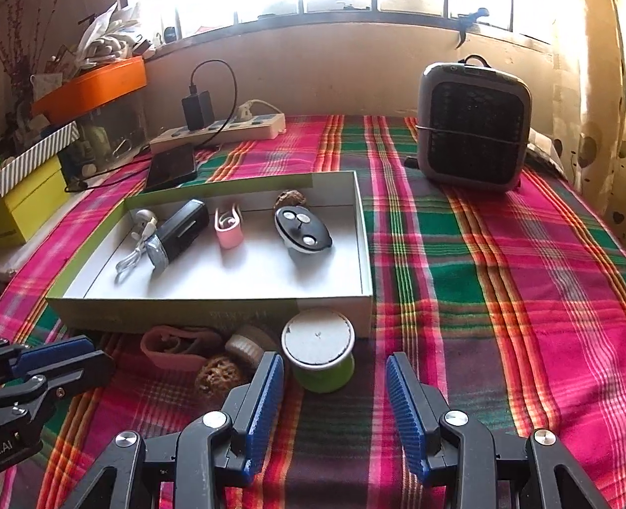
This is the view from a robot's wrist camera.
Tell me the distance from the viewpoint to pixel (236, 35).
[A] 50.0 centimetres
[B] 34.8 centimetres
A
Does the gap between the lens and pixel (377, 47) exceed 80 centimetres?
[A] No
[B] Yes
A
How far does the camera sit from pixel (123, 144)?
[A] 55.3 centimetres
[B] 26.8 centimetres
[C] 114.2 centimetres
A
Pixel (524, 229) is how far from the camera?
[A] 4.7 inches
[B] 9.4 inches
B
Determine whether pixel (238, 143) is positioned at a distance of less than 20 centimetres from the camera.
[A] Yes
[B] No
B
